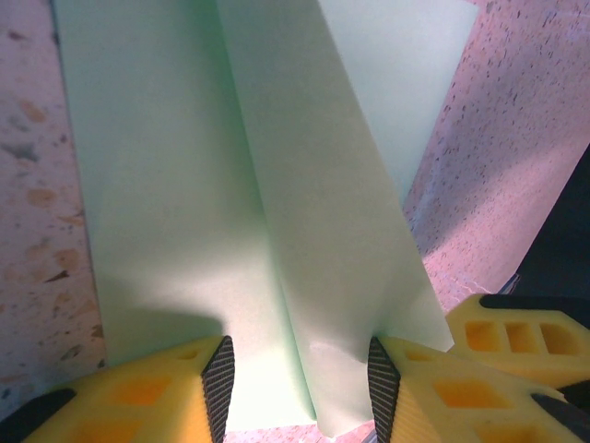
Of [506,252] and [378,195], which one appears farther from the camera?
[506,252]

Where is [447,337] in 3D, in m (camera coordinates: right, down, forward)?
(0.048, 0.036, 0.111)

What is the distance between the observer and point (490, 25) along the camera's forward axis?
4.63 inches

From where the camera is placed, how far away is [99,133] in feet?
0.165

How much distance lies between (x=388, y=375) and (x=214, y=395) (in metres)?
0.037

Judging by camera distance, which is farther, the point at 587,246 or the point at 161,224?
the point at 587,246

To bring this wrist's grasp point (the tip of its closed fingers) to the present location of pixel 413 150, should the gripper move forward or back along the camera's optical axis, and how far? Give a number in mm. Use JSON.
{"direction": "forward", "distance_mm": 27}

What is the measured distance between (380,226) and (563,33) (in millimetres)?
169

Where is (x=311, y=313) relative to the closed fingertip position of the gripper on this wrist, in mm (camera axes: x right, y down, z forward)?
(3, -9, 6)

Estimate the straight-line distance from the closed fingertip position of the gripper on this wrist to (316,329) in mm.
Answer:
11

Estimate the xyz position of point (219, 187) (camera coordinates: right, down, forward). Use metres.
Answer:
(-0.015, -0.006, 0.070)

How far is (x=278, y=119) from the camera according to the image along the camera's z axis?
2.68 inches

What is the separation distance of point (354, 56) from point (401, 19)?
17 mm

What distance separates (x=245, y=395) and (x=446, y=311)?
0.767 ft

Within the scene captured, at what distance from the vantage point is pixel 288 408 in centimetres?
14.6

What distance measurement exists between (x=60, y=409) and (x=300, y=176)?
0.059 m

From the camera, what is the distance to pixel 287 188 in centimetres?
7.7

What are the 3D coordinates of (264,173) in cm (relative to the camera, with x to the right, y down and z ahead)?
(-0.6, -1.0, 7.4)

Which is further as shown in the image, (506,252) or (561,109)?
(506,252)

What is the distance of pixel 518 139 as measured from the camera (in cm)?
20.9

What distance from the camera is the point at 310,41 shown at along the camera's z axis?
63mm

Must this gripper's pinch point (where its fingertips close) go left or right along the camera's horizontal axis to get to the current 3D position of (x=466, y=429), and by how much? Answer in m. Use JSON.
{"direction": "right", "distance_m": 0.025}

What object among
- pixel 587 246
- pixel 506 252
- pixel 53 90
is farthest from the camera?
pixel 587 246

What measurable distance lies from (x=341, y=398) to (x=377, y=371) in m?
0.050

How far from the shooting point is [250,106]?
6.5 centimetres

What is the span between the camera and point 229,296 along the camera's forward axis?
8.8 centimetres

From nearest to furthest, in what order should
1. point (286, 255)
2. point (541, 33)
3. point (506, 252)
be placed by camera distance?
point (286, 255) < point (541, 33) < point (506, 252)
